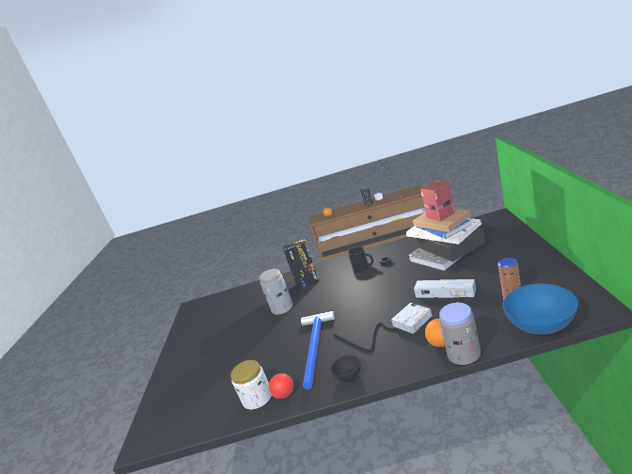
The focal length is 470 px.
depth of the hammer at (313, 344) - 1.43 meters.
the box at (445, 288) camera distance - 1.46 meters.
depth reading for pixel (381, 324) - 1.45 meters.
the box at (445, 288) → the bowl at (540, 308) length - 0.29 meters.
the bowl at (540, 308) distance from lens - 1.28 meters.
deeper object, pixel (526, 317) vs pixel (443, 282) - Pixel (443, 282).
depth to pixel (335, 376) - 1.26 meters.
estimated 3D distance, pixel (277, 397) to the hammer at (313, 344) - 0.21 meters.
